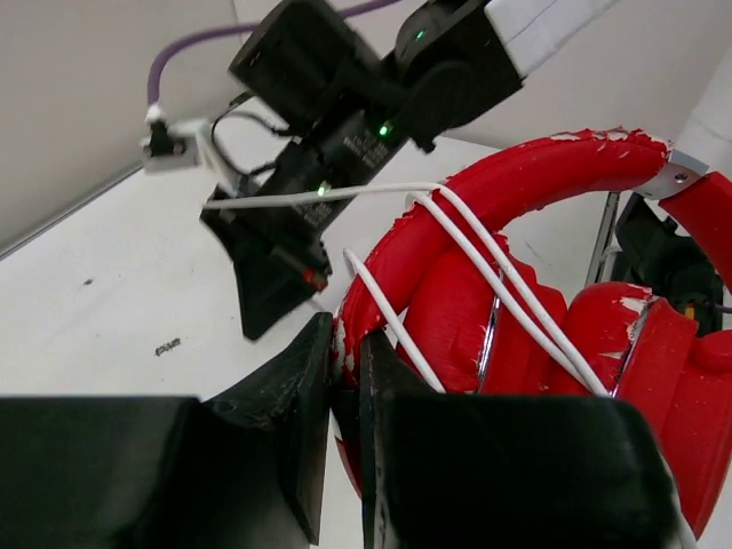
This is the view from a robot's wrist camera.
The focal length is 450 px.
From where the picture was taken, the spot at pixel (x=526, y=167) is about 5.4 inches away.
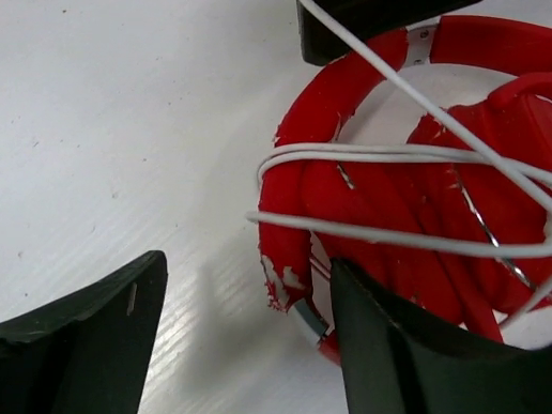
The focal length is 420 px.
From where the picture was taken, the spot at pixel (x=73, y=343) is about 3.1 inches away.
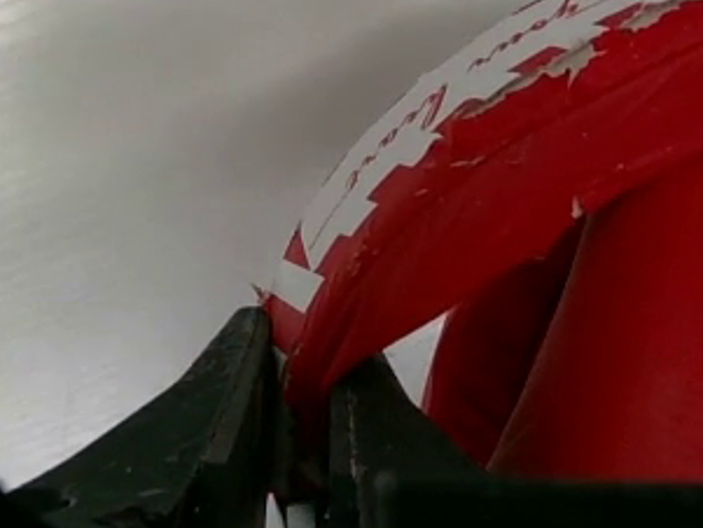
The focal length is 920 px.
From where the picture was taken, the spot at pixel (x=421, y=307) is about 4.5 inches away.
